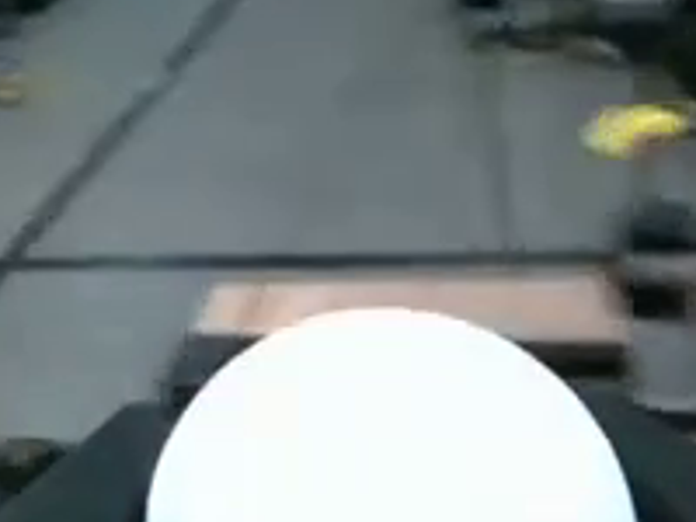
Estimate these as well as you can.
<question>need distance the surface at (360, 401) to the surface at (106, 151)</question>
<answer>3358 millimetres</answer>
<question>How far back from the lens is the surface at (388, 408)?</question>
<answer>91 millimetres</answer>
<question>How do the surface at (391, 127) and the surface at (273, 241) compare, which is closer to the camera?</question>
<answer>The surface at (273, 241)</answer>
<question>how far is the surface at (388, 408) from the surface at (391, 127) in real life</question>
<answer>3229 millimetres</answer>
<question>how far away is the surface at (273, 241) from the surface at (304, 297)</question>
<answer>1904 millimetres</answer>
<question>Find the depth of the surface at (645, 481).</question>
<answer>89 millimetres</answer>
